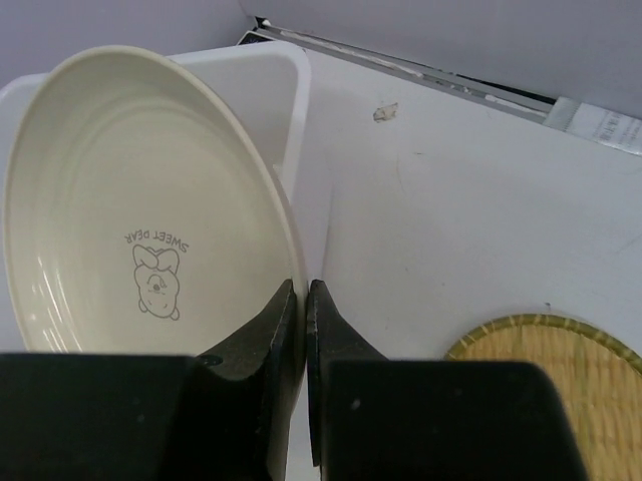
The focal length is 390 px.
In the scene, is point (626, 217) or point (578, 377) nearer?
point (578, 377)

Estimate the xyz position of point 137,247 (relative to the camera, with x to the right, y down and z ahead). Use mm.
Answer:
(-90, 0, 192)

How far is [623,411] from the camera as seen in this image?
288 millimetres

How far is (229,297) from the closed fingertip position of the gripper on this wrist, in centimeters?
4.2

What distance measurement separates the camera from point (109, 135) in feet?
0.607

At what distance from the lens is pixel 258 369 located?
6.6 centimetres

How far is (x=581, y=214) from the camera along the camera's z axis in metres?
0.356

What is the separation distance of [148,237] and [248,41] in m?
0.497

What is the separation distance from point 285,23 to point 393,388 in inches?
24.93

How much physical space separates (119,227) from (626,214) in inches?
15.81

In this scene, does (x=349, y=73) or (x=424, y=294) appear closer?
(x=424, y=294)

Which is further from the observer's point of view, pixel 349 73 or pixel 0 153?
pixel 349 73

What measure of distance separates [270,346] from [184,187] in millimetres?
115

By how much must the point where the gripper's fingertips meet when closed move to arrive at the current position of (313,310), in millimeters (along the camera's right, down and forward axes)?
(4, 1, -38)

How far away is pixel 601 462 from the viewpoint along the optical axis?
0.927ft

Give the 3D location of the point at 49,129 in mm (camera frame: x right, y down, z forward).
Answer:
(-131, -56, 187)

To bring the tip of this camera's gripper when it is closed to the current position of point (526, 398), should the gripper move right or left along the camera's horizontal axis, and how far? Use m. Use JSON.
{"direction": "right", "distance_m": 0.023}

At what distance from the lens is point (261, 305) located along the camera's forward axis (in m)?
0.166

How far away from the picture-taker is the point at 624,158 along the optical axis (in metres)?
0.363

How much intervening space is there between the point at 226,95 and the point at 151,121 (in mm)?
188

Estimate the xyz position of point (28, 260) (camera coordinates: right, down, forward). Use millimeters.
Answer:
(-157, 7, 209)

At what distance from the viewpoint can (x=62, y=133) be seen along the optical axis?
0.189m

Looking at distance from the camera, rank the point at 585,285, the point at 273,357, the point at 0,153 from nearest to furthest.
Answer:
1. the point at 273,357
2. the point at 585,285
3. the point at 0,153

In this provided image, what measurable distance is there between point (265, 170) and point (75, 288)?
14.7cm

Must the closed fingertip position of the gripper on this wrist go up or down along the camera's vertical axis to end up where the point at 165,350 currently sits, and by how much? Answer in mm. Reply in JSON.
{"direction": "down", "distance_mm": 35}

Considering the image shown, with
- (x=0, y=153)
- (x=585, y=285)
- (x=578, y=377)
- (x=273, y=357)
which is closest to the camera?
(x=273, y=357)

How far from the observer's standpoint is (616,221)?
345 mm
